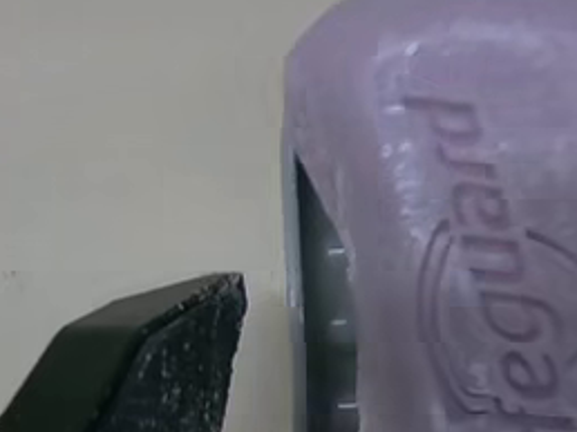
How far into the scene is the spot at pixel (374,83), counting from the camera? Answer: 9.7 cm
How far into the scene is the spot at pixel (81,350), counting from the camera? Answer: 7.6 cm
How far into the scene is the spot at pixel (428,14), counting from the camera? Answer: 9.8 cm
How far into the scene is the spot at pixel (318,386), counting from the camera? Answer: 11.3 cm
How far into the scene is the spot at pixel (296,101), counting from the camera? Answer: 10.6 cm
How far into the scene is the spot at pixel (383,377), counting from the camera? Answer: 9.4 cm
